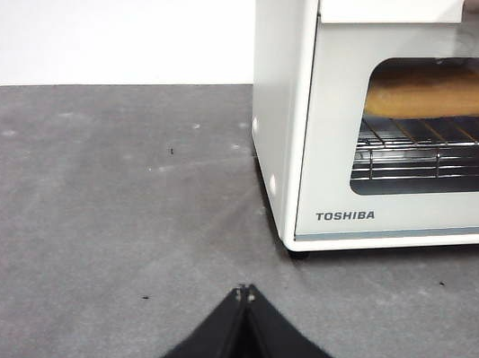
If I wanted my jaws lined up with the cream-white boxy oven, how far would I slide sideways in millimetres?
right: 56 millimeters
Ignoring left-right and up-down, how far ahead of the fingers along the gripper's axis is the cream-white boxy oven in millimetres?
131 millimeters
